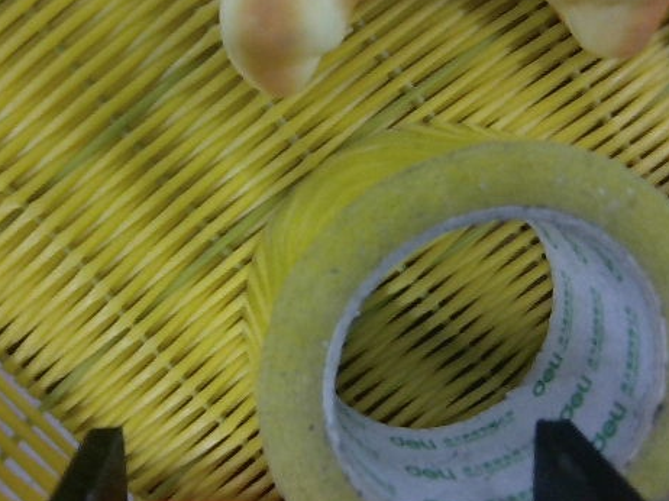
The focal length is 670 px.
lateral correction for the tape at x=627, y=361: Right
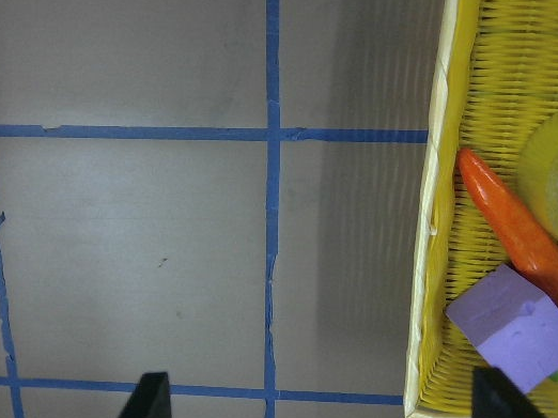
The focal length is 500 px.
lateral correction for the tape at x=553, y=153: Right
